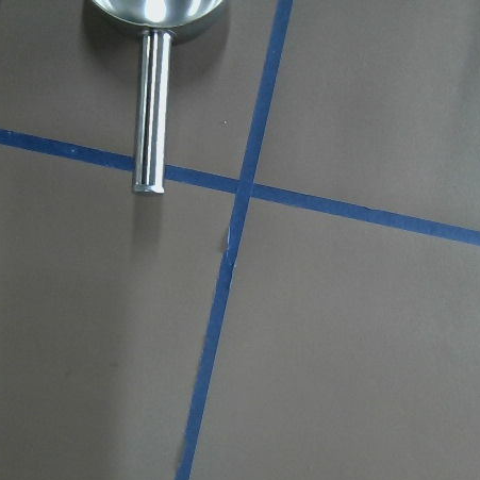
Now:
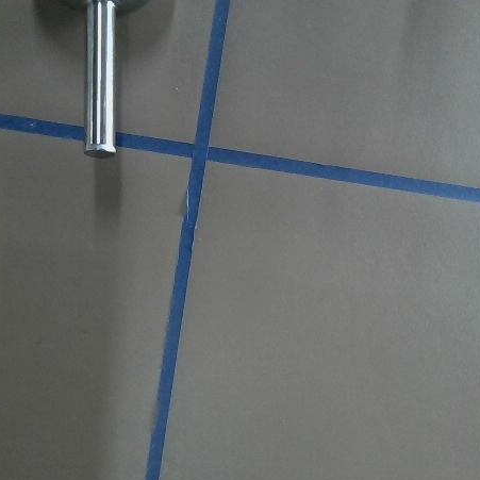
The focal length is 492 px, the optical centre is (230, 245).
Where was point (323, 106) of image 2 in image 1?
[373, 148]
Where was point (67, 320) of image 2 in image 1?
[98, 353]
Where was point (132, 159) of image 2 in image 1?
[174, 191]
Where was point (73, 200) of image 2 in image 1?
[111, 231]
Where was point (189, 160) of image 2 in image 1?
[233, 195]
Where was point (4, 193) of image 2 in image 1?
[41, 219]
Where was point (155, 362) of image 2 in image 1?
[185, 400]
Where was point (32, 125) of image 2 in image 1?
[73, 151]
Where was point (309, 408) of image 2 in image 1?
[337, 454]
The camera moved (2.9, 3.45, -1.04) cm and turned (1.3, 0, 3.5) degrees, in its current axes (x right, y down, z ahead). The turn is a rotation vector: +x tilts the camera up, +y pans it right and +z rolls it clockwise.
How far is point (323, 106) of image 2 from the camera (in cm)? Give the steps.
Match in image 1: (373, 148)
Lens distortion: small
Without the rotation = (373, 148) rotated by (-1.3, 0, -3.5) degrees = (367, 151)
Parallax in y = 151 − 106 = 45 px
Pixels from centre = 151 − 245 = -94 px
Depth = (focal length × move down − pixels from centre × move ahead) ÷ parallax = (492 × 3.45 − (-94) × (-1.04)) ÷ 45 = (1697.4 − 97.76) ÷ 45 = 1599.64 ÷ 45 = 35.5 cm
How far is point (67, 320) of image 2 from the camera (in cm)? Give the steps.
Match in image 1: (98, 353)
Lens distortion: small
Without the rotation = (98, 353) rotated by (-1.3, 0, -3.5) degrees = (104, 373)
Parallax in y = 373 − 320 = 53 px
Pixels from centre = 373 − 245 = 128 px
Depth = (focal length × move down − pixels from centre × move ahead) ÷ parallax = (492 × 3.45 − 128 × (-1.04)) ÷ 53 = (1697.4 − (-133.12)) ÷ 53 = 1830.52 ÷ 53 = 34.5 cm
